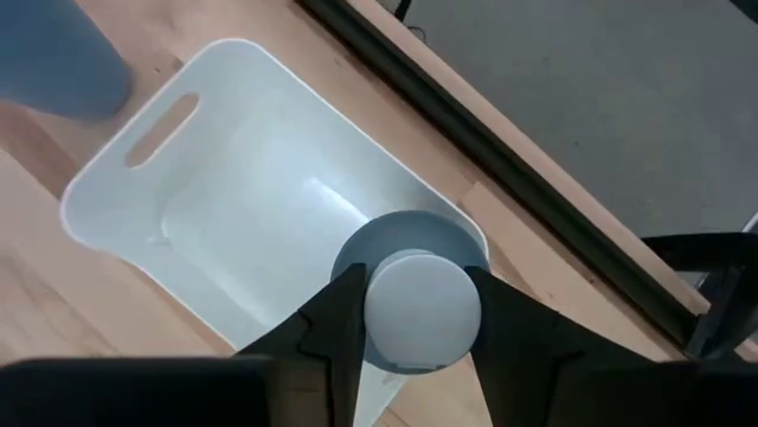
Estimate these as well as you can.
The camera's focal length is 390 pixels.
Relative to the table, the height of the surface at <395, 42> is 0.015 meters.
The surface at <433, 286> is 0.193 meters above the table.
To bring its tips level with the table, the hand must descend 0.172 meters.
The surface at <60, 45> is 0.076 meters above the table.
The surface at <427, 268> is 0.193 meters above the table.
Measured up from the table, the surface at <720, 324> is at 0.033 meters.
